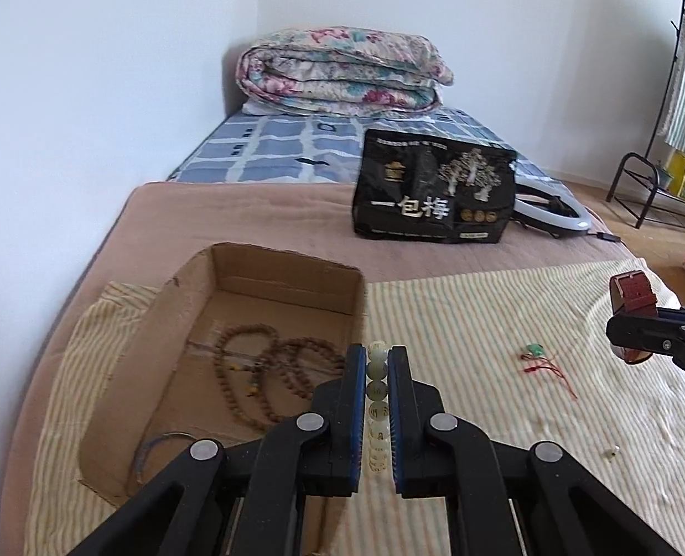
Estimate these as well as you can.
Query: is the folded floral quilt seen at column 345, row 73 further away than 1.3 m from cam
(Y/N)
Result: N.
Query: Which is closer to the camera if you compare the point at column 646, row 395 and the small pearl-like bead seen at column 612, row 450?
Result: The small pearl-like bead seen at column 612, row 450.
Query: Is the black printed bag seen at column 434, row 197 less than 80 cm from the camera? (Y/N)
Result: Y.
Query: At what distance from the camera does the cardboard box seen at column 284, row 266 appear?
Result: Approximately 35 cm.
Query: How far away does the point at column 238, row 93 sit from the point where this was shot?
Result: Approximately 119 cm.
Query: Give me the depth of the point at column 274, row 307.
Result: Approximately 37 cm.
